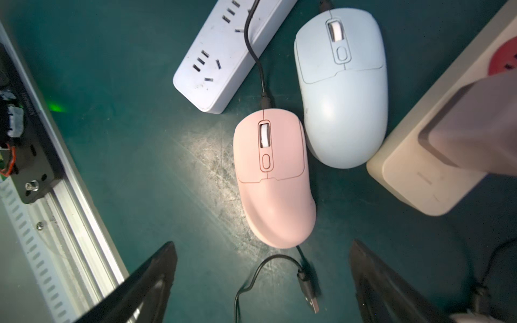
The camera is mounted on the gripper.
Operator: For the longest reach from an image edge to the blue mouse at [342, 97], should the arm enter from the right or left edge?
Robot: Left
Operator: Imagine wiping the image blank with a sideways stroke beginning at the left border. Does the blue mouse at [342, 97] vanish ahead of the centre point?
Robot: No
